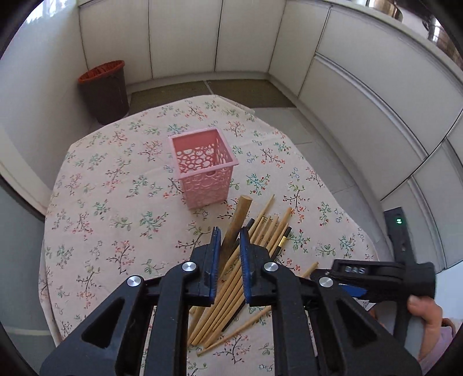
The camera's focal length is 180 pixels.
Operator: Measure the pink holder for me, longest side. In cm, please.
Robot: about 11.5 cm
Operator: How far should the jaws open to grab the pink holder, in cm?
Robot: about 7.7 cm
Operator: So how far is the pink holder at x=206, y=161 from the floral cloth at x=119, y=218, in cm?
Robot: about 18.3 cm
